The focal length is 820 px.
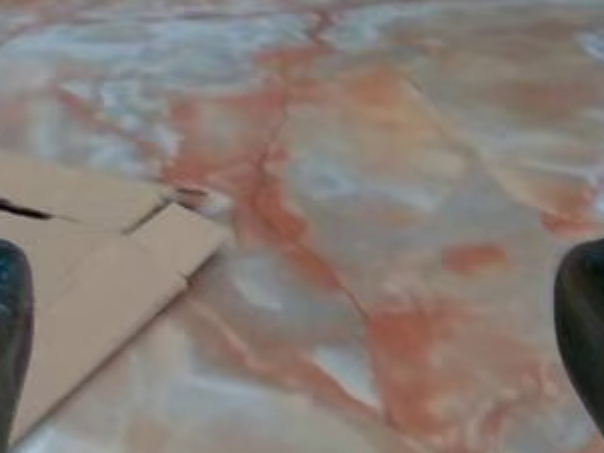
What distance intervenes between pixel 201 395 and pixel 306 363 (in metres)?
0.03

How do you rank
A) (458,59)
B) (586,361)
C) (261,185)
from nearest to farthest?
1. (586,361)
2. (261,185)
3. (458,59)

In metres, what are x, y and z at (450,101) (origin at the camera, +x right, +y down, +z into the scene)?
(0.074, -0.064, 0.440)

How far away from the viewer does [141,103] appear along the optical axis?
44.6cm

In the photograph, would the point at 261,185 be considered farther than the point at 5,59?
No

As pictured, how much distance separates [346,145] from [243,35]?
208 mm

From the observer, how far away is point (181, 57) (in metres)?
0.52

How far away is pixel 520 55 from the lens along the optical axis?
0.51m

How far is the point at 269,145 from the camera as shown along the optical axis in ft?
1.27

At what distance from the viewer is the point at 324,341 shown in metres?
0.25

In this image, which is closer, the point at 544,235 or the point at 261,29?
the point at 544,235

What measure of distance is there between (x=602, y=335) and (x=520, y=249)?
212mm

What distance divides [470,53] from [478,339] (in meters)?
0.30

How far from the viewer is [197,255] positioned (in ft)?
0.95

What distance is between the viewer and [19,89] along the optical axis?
1.551 ft

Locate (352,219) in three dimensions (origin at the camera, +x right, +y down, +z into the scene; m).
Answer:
(0.018, -0.002, 0.321)

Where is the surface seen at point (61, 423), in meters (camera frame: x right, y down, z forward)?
(-0.066, 0.054, 0.214)

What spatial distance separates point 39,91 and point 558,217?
0.979ft

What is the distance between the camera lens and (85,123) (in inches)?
16.51

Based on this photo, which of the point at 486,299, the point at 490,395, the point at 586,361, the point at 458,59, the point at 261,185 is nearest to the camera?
the point at 586,361

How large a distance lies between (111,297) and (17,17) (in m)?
0.45

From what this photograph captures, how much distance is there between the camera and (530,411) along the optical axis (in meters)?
0.22
